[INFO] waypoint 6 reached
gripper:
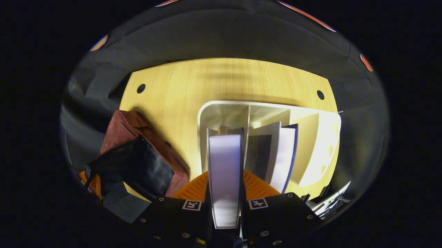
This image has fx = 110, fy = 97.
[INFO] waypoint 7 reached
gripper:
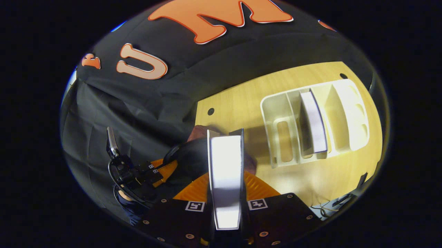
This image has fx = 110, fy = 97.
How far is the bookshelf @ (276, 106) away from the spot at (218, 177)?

12.6 in

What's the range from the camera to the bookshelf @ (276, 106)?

13.1 in

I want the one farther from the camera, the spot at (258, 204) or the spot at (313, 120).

The spot at (313, 120)

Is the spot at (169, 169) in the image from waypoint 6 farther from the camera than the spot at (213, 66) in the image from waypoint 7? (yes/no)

No

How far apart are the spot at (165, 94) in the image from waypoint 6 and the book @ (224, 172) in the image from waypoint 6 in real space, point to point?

15.3 in

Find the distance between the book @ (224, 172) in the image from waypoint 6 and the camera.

4.4 in

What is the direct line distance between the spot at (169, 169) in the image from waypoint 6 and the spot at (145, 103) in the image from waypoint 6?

12.1 in

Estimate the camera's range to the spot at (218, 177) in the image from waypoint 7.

4.3 in

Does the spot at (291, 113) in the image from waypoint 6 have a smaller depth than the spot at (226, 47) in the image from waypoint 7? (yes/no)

Yes

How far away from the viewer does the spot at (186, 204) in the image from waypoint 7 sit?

2.5 in

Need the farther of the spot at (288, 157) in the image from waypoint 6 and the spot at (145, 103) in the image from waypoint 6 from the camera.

The spot at (145, 103) in the image from waypoint 6

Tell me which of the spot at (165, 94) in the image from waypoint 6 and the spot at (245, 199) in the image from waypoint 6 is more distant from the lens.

The spot at (165, 94) in the image from waypoint 6

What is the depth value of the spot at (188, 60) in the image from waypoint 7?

14.0 in

